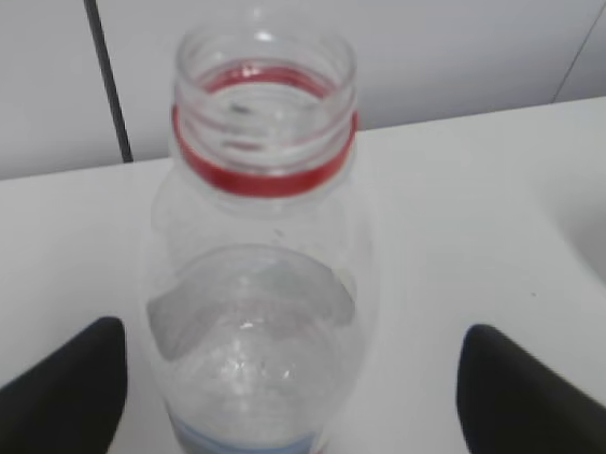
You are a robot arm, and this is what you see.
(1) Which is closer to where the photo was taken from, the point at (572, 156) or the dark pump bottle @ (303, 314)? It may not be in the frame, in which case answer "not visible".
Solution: not visible
(2) How much distance separates the camera from the point at (309, 297) in m?
Solution: 0.317 m
(3) Distance of the point at (181, 76) from the lens in m?
Solution: 0.359 m
(4) is the bottle @ (262, 287) closer than 0.1 m to the camera
It may not be in the frame, in which case answer "not visible".
Solution: nope
